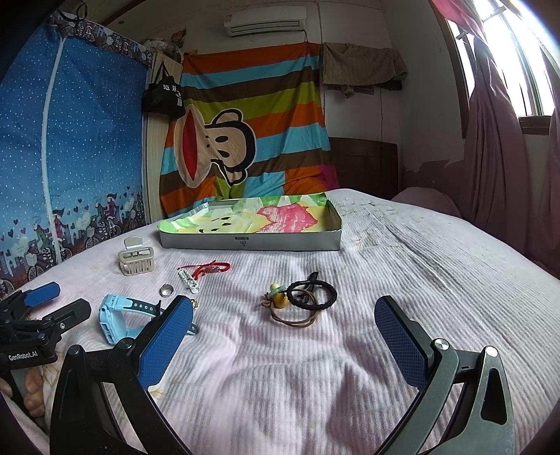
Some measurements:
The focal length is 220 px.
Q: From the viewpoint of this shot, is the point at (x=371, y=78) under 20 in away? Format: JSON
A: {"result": false}
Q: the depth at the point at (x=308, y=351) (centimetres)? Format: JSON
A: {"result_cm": 18.0}
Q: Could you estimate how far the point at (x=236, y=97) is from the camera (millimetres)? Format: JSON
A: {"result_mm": 1515}
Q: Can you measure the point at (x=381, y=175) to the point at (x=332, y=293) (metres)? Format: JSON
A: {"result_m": 1.723}
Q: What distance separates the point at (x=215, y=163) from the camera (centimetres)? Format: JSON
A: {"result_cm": 144.0}
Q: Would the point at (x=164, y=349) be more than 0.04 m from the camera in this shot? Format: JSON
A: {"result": true}
